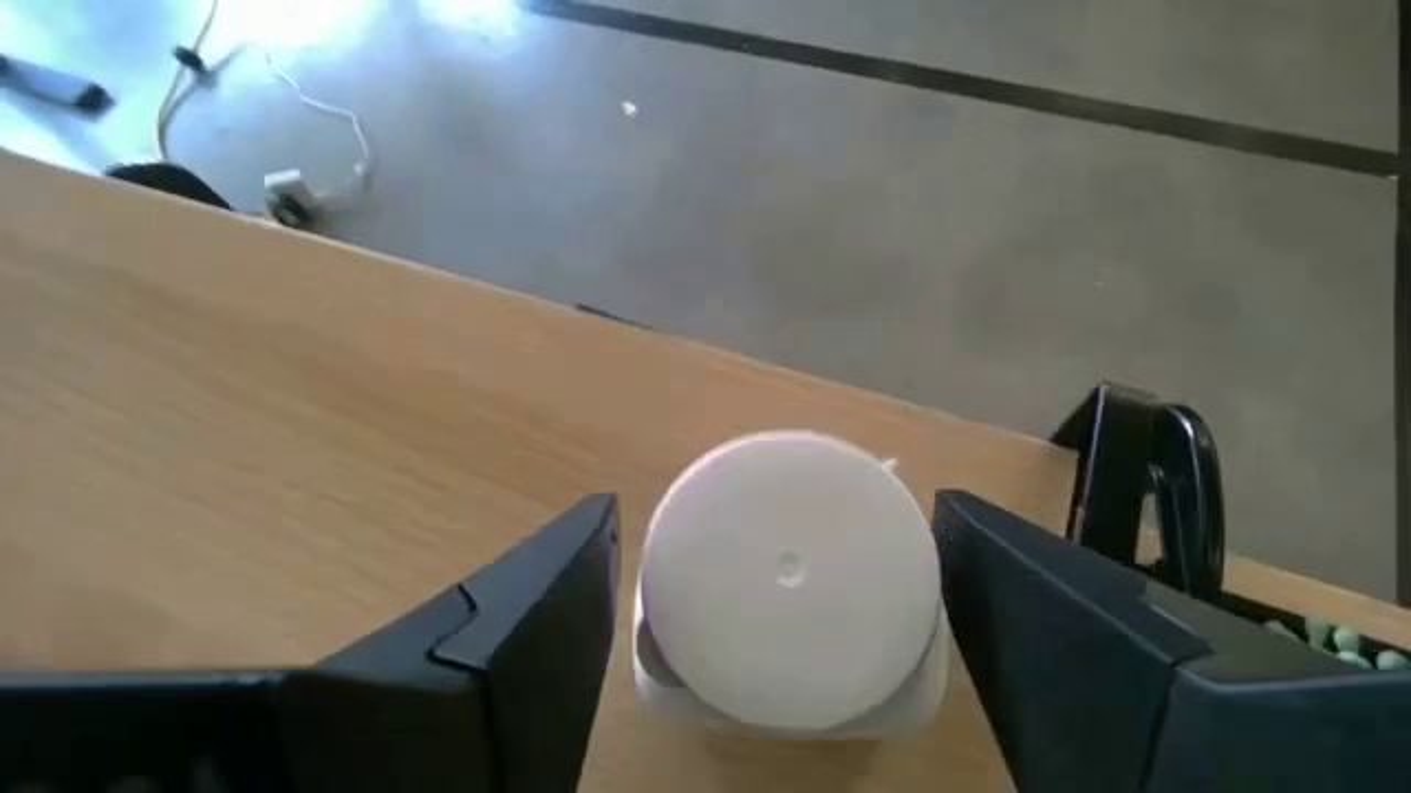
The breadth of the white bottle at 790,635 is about 38 millimeters.
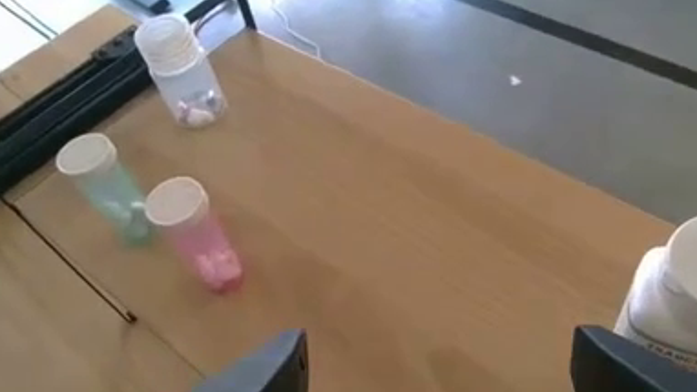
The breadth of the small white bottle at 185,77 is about 33 millimeters.
